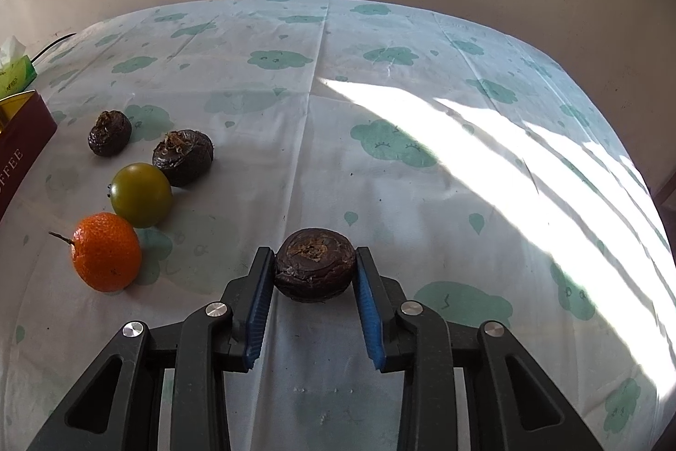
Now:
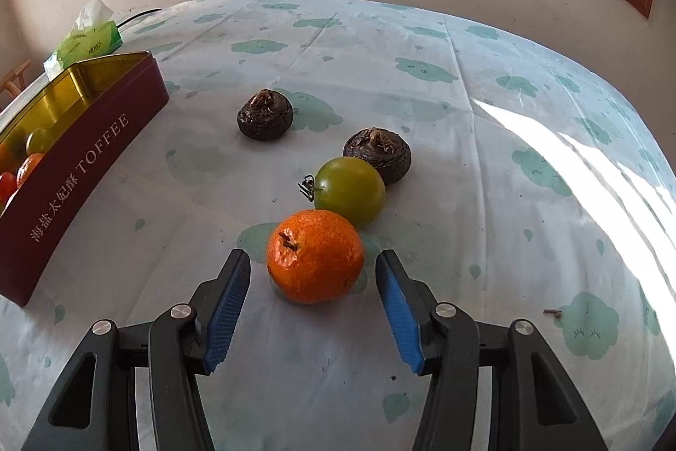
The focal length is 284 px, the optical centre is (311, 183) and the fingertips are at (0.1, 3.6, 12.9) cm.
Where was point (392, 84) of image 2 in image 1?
[235, 80]
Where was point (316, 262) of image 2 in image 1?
[84, 255]
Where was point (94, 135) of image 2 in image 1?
out of view
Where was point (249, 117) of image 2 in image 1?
[93, 138]
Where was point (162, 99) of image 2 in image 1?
[50, 129]
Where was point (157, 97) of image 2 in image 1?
[45, 129]
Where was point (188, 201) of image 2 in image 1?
[53, 216]
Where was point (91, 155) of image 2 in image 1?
out of view
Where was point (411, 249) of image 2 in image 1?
[201, 243]
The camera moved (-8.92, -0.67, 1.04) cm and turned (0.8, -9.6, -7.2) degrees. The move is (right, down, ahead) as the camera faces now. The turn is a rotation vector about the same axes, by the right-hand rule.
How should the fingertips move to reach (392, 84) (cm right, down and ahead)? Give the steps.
Same point in image 1: (235, 80)
Lens distortion: too large to triangulate
Depth by eye: about 23.5 cm
Right of the camera: about 7.2 cm
Down from the camera: about -8.8 cm
Offset = (right, down, depth) - fingertips = (7.2, -8.8, 23.5) - (0.1, 3.6, 12.9) = (7.1, -12.4, 10.6) cm
Is that point where the fingertips would close? no
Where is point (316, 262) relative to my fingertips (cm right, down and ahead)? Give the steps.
Same point in image 1: (84, 255)
Lens distortion: too large to triangulate
Depth by eye: about 9.9 cm
Right of the camera = (x - centre x) * depth / focal length = (316 - 311) * 9.9 / 284 = 0.2 cm
Down from the camera = (y - centre y) * depth / focal length = (262 - 183) * 9.9 / 284 = 2.8 cm
Offset = (right, down, depth) - fingertips = (0.2, 2.8, 9.9) - (0.1, 3.6, 12.9) = (0.1, -0.8, -3.0) cm
Is that point where the fingertips would close? maybe
